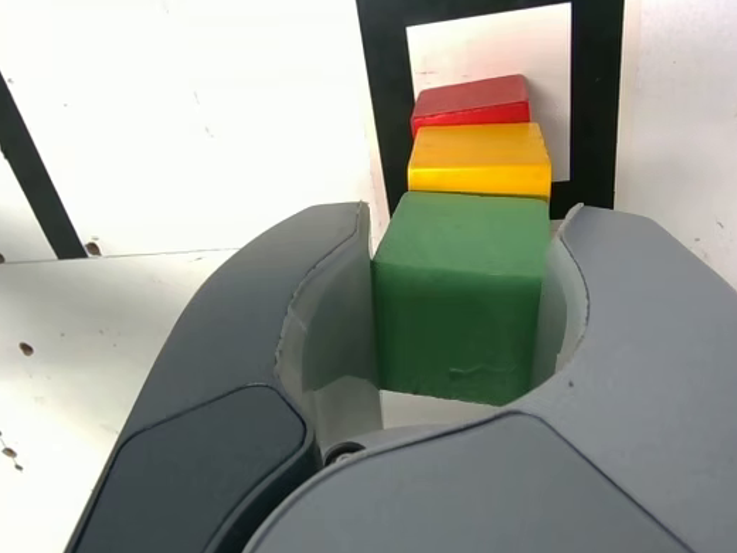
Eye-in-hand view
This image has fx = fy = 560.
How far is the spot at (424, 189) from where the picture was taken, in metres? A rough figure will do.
0.16m
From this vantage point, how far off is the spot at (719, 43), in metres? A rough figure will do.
0.20m
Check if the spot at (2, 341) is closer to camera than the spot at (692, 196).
nope
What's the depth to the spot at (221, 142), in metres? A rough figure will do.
0.25m
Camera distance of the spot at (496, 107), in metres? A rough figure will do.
0.19m
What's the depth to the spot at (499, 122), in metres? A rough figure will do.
0.19m
